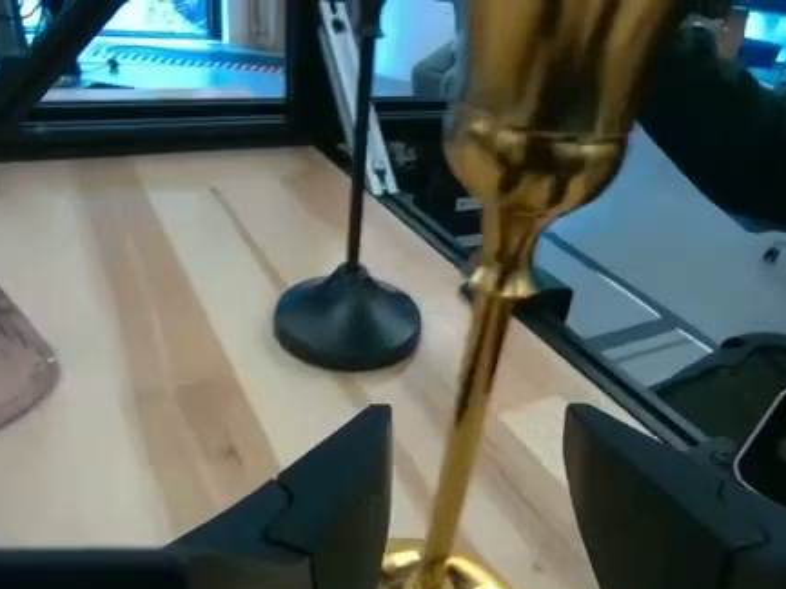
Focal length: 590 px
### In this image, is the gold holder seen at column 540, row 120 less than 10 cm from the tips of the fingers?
Yes.

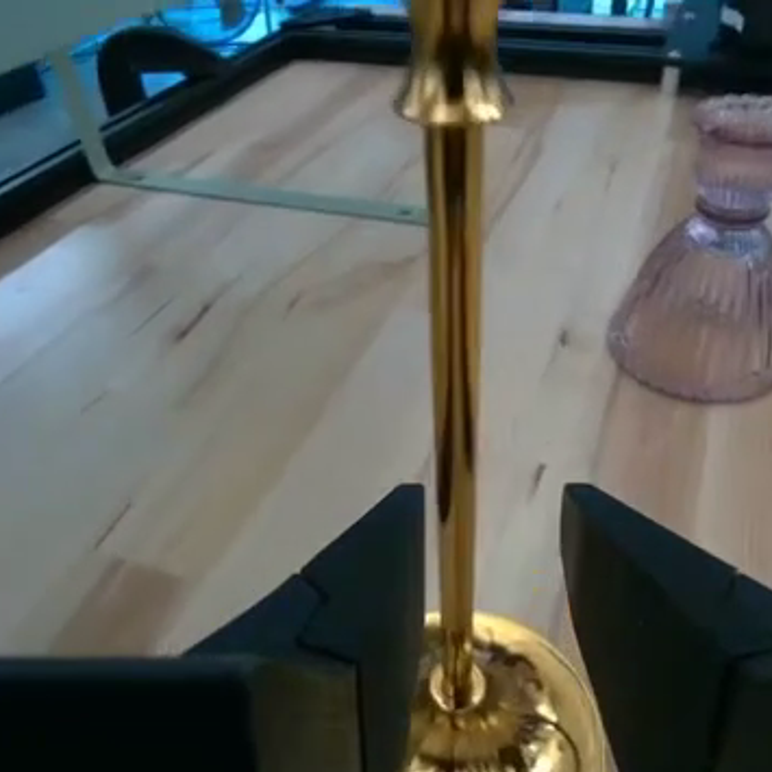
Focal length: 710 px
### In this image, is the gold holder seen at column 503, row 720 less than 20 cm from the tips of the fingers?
Yes.

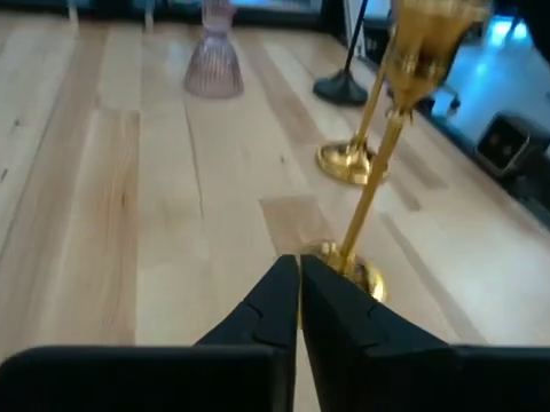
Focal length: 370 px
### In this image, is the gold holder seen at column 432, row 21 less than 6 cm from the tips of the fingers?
No.

